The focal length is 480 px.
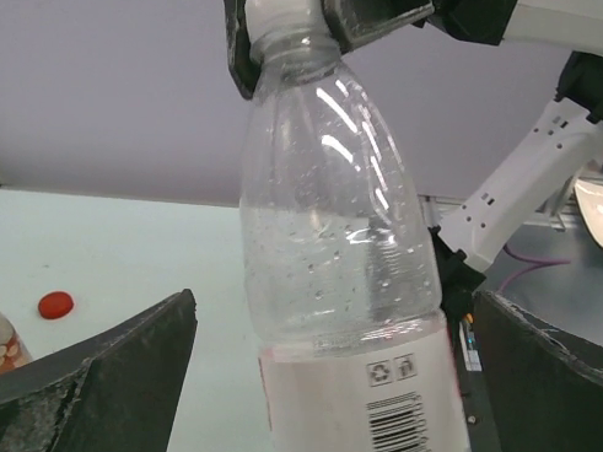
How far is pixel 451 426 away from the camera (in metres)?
0.14

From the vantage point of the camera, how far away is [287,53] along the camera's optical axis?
159mm

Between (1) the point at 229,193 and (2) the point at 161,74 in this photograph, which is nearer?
(2) the point at 161,74

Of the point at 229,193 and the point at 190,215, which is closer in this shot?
the point at 190,215

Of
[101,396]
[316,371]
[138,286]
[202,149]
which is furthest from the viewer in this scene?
[202,149]

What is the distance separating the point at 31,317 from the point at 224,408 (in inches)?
11.37

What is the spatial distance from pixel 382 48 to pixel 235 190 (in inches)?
14.35

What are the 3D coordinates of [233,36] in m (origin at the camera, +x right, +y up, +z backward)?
(-0.024, 0.069, -0.181)

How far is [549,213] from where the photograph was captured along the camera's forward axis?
84.2 cm

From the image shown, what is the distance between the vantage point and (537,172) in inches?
18.88

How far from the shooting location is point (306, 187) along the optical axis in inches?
5.65

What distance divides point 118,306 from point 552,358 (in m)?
0.64

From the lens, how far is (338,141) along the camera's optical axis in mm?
146

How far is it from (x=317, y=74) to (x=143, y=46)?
2.258 feet

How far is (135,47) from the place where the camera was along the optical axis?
0.76 meters

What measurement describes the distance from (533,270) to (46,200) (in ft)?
2.64

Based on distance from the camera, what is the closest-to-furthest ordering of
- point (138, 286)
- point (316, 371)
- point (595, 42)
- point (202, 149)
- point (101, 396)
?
point (101, 396), point (316, 371), point (595, 42), point (138, 286), point (202, 149)

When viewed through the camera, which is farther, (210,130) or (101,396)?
(210,130)

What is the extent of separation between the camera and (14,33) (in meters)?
0.77

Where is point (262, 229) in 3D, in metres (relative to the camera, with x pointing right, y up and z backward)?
(-0.012, -0.001, -0.150)

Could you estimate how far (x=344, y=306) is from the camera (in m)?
0.14

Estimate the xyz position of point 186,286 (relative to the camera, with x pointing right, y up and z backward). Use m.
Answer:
(-0.160, -0.086, -0.681)

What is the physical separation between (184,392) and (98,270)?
249mm
